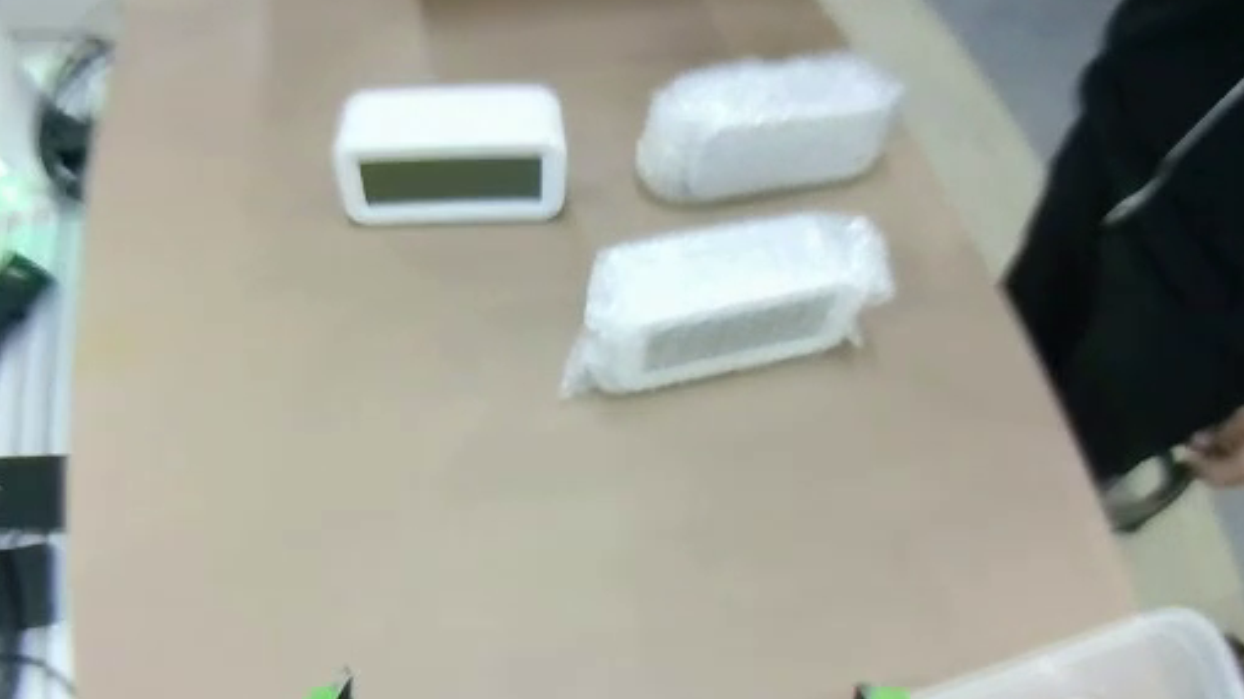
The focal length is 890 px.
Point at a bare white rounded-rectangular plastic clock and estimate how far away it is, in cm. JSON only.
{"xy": [423, 150], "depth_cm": 48.4}
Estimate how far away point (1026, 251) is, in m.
0.782
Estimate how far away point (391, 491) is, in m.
0.465
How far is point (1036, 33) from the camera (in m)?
2.068
